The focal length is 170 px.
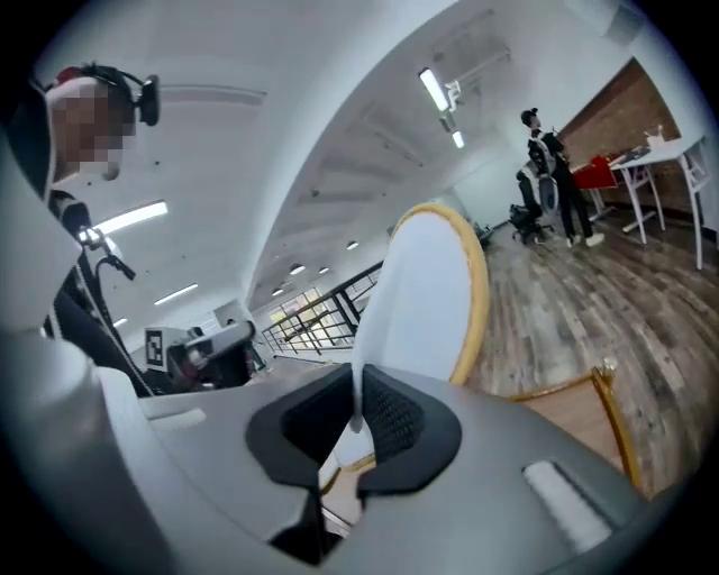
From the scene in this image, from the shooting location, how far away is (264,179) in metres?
1.895

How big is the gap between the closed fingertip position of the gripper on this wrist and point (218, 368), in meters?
0.228

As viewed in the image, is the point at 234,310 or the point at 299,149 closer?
the point at 299,149

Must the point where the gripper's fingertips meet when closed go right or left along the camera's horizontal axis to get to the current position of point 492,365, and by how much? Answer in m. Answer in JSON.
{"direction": "right", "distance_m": 0.937}

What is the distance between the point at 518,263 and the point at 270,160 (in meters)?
3.649

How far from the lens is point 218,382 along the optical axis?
0.190 meters

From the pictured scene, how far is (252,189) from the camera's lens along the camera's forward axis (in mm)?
2200

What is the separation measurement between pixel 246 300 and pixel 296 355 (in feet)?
8.667

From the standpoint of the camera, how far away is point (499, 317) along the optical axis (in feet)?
4.394

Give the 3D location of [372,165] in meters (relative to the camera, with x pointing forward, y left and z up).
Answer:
(4.094, -0.317, 3.124)

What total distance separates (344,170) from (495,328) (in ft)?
14.346

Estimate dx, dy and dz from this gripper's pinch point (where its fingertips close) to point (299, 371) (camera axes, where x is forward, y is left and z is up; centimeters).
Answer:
(277.3, 115.4, -167.0)

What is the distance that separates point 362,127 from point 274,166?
2.126 m

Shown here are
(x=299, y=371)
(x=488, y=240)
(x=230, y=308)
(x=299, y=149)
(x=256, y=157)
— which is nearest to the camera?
(x=299, y=149)

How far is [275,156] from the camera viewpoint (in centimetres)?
159.5

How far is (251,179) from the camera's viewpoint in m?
2.108

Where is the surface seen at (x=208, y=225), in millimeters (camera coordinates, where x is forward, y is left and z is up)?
(2804, 3259, 1181)

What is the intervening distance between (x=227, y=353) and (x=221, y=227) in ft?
14.330

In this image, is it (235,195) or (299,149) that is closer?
(299,149)

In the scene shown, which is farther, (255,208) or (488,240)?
(488,240)

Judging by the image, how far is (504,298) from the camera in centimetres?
152.6

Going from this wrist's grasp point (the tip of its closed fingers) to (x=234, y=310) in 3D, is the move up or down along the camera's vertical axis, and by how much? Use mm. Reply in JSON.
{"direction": "down", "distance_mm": 922}

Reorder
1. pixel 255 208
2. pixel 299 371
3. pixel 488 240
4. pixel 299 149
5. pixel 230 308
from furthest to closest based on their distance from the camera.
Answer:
pixel 230 308 → pixel 488 240 → pixel 299 371 → pixel 255 208 → pixel 299 149

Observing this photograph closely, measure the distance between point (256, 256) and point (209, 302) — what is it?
310.9 cm

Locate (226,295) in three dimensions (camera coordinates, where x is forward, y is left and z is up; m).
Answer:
(4.485, 4.208, -0.491)

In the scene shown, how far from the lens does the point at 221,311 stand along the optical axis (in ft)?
14.440

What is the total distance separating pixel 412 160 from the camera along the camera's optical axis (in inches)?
180.49
